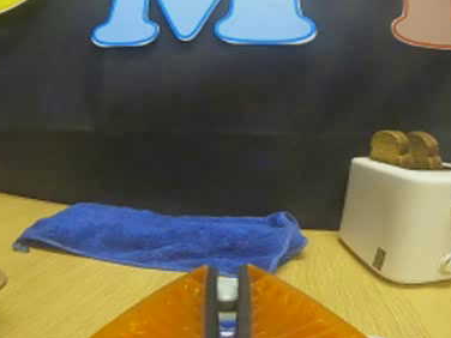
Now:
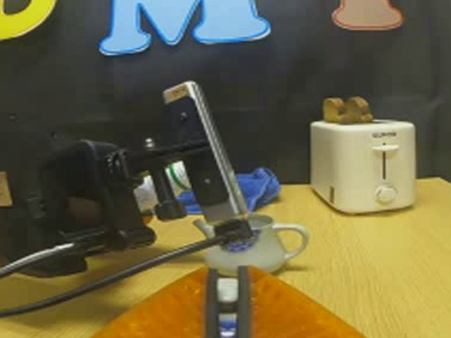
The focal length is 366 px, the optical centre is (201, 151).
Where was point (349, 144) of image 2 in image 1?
[421, 198]
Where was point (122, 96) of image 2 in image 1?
[111, 100]
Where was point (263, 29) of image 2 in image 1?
[306, 32]
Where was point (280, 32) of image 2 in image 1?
[322, 40]
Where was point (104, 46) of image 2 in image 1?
[98, 34]
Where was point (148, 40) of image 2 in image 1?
[155, 31]
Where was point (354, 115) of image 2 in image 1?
[419, 156]
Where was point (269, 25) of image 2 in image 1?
[314, 28]
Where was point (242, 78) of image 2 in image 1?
[268, 92]
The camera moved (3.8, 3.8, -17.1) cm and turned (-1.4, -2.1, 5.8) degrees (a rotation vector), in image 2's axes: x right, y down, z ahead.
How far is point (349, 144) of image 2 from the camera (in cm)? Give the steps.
Match in image 1: (421, 198)
Lens distortion: too large to triangulate
Depth ≈ 49.4 cm
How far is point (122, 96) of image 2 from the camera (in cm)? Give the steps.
Match in image 1: (111, 100)
Lens distortion: too large to triangulate
Depth ≈ 76.0 cm
